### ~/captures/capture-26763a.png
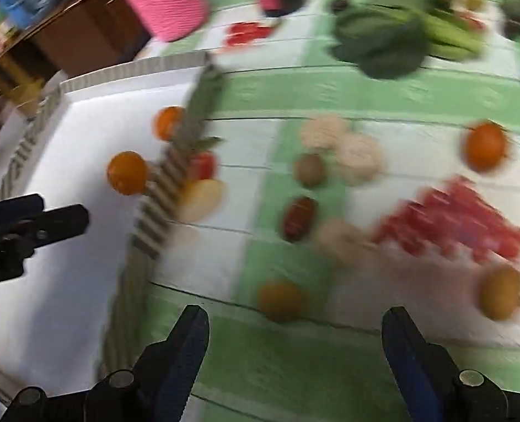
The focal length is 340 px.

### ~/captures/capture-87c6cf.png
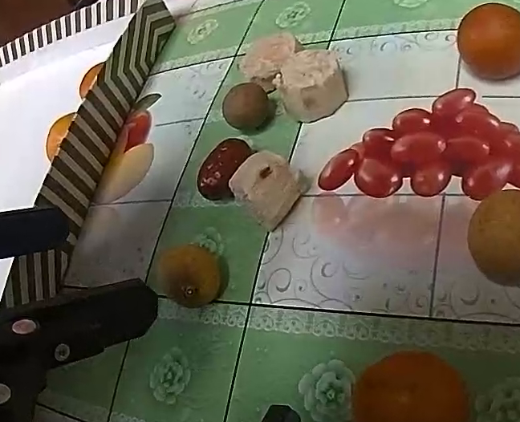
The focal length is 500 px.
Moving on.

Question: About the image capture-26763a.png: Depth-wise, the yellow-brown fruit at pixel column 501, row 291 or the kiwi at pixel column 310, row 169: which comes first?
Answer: yellow-brown fruit

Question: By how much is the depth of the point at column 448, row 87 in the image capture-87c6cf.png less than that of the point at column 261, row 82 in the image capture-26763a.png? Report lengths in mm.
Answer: 88

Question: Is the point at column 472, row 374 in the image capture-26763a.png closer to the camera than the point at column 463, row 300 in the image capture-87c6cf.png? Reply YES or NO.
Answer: YES

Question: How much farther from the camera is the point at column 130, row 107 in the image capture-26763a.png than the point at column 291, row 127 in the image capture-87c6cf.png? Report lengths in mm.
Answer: 100

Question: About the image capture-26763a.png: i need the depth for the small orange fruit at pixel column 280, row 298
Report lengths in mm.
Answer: 170

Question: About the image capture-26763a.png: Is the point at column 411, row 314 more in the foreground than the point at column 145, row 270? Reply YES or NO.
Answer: YES

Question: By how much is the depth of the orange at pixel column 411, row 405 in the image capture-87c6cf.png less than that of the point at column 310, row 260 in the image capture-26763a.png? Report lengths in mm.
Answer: 79

